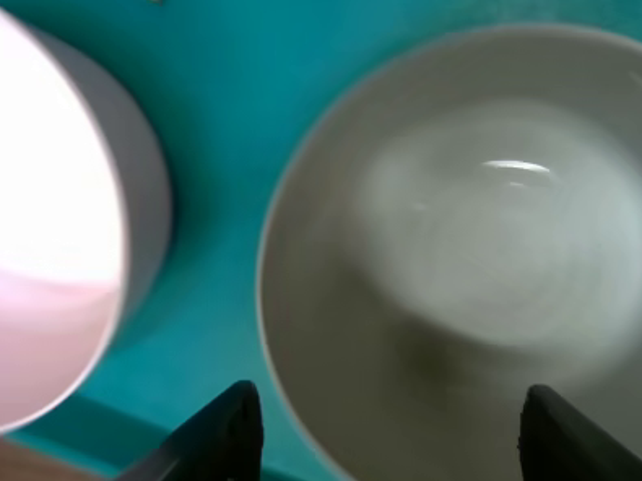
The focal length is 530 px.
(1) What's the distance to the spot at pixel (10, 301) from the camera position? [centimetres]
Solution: Roughly 18.3 cm.
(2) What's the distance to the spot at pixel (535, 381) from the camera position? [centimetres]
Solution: Roughly 15.2 cm.
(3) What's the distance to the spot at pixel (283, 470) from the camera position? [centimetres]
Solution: Roughly 19.5 cm.
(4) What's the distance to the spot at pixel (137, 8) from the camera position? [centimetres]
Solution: Roughly 16.5 cm.
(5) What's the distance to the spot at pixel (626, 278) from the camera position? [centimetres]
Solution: Roughly 14.3 cm.
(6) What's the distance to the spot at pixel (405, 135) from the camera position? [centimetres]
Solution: Roughly 14.2 cm.
